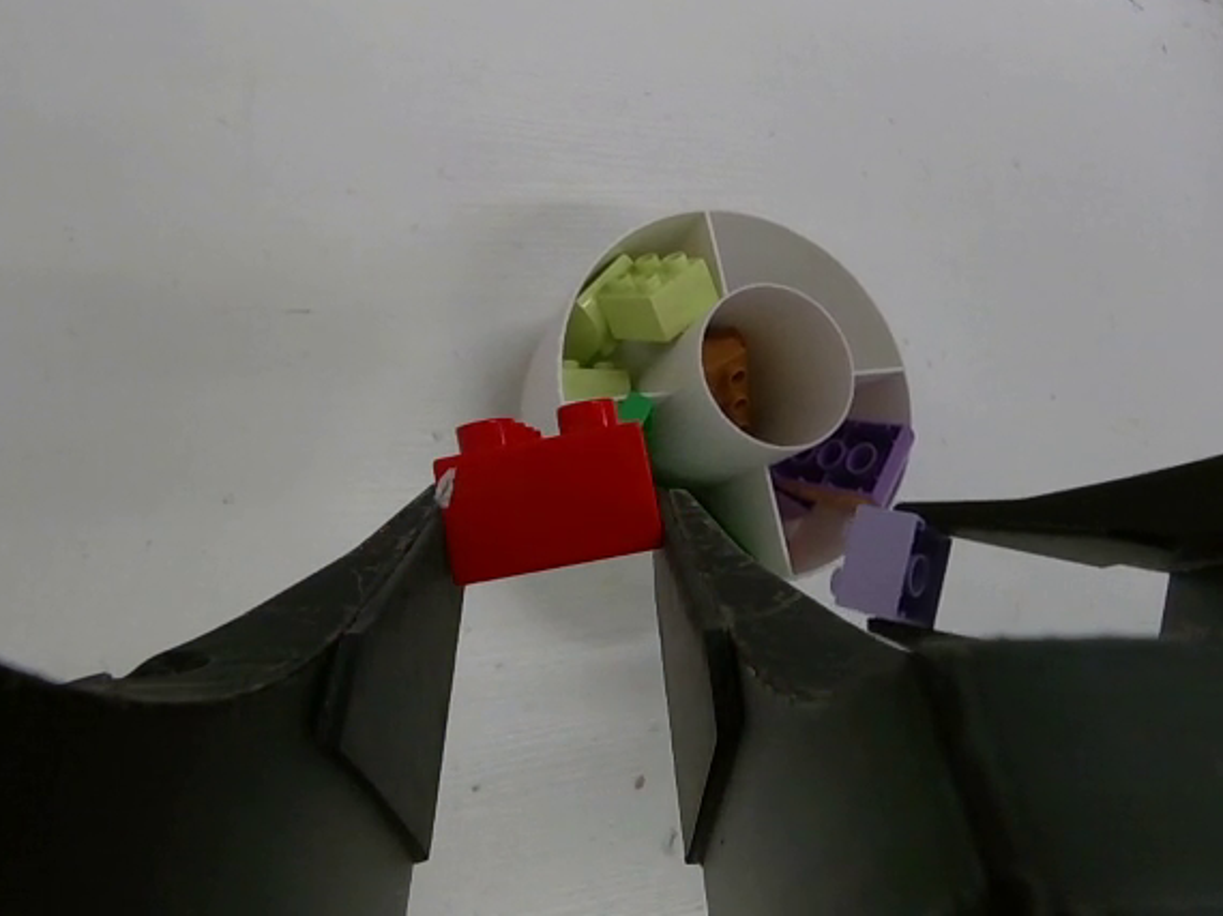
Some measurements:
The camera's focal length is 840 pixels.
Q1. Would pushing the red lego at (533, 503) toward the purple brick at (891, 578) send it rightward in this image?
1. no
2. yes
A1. 2. yes

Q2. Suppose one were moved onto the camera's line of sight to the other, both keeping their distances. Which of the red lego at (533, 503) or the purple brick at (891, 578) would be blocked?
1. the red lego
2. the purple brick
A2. 2. the purple brick

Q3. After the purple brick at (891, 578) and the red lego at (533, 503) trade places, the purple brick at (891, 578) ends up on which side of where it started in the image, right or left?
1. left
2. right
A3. 1. left

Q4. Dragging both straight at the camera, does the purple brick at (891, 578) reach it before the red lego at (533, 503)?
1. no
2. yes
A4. 1. no

